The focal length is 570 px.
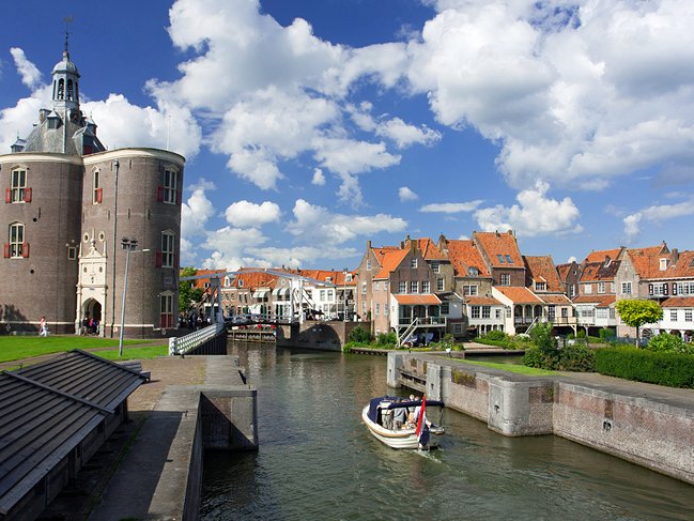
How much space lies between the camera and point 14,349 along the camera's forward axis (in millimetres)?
36873

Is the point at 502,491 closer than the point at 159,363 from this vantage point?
Yes

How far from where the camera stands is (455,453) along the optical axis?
2351 cm

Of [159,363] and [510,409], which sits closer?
[510,409]

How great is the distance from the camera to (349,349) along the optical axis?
2655 inches

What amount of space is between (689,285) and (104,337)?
60.2 m

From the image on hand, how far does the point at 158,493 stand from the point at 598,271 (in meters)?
75.1

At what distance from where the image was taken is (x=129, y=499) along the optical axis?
10.7m

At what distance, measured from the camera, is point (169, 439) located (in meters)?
15.0

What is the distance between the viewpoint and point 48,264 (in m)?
53.6

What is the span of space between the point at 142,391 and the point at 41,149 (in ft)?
143

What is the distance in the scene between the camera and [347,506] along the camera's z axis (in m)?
17.7

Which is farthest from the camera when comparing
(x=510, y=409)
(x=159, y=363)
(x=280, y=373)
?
(x=280, y=373)

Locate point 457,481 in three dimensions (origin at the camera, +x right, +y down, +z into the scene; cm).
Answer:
(388, 781, 2011)

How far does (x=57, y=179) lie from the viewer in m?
53.7

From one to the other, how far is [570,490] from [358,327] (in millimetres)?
51021

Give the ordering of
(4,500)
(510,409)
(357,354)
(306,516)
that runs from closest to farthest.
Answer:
(4,500) < (306,516) < (510,409) < (357,354)

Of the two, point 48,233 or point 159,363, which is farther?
point 48,233

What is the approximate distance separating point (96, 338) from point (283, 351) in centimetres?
2756

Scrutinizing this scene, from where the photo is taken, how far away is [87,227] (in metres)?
53.7

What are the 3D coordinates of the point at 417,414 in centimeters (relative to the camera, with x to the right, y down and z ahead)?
(304, 664, 2455)

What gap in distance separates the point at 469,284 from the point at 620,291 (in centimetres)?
1805

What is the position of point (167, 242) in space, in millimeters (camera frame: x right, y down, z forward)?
(-16677, -1679, 52520)
